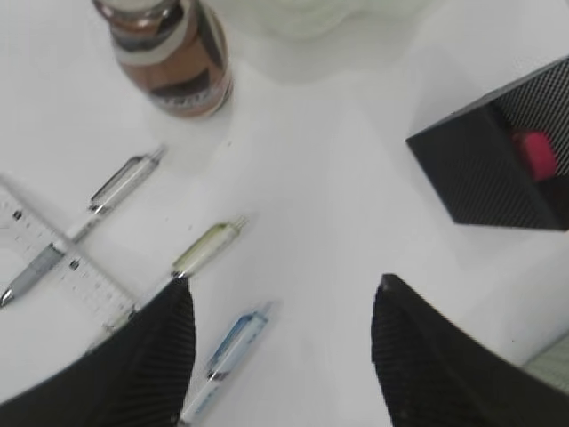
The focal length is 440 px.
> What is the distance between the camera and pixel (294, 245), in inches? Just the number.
11.8
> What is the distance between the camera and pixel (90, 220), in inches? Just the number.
11.1
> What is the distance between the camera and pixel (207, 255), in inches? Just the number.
11.3
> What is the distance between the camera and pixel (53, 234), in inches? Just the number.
11.3
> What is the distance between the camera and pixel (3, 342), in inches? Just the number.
11.2
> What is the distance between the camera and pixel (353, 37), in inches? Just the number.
12.3
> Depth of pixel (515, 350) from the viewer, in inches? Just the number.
12.2
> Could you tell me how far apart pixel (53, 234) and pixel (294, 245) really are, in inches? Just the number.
6.3
